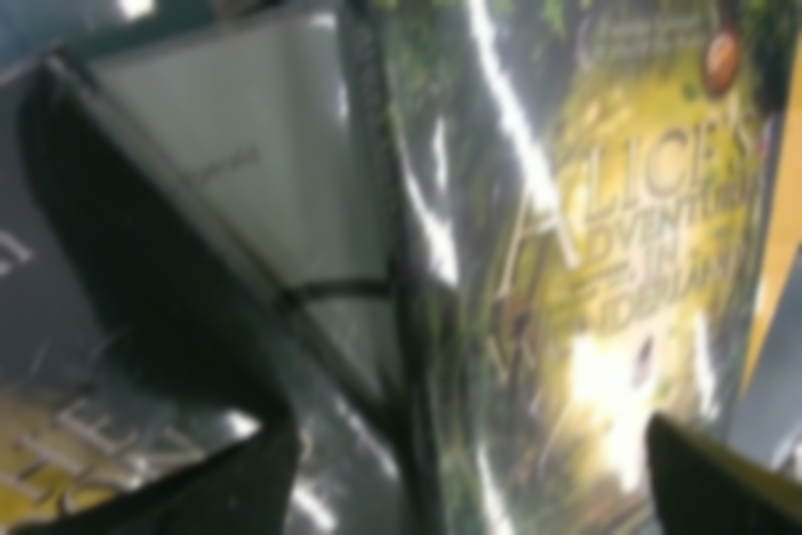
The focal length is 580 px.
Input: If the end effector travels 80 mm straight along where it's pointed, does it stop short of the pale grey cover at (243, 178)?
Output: no
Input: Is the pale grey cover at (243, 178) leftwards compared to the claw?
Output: yes
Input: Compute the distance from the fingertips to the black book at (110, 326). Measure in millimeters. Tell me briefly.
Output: Approximately 83 mm.
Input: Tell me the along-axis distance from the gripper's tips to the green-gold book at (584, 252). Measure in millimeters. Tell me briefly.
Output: About 38 mm along the axis.
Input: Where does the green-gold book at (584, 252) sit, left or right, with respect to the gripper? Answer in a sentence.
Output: I'm going with right.
